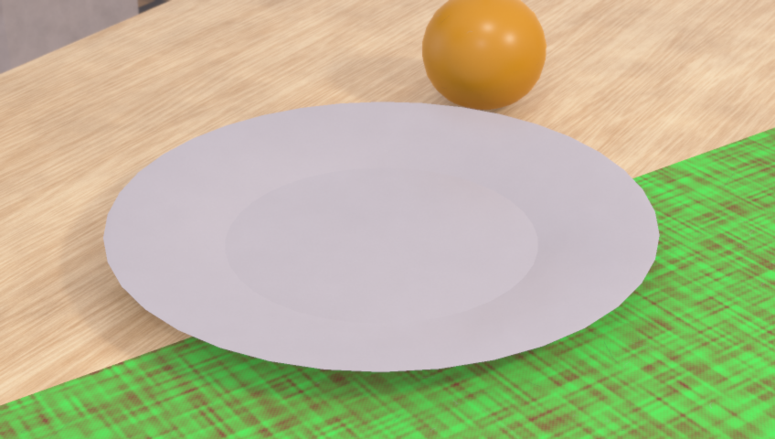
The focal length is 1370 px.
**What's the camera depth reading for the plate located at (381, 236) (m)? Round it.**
approx. 0.62 m

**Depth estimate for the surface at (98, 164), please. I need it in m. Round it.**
approx. 0.70 m

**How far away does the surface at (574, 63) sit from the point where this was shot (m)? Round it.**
approx. 0.82 m

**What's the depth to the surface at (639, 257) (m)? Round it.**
approx. 0.58 m

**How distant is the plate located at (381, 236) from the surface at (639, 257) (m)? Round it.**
approx. 0.12 m

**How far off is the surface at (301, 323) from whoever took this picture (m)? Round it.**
approx. 0.55 m

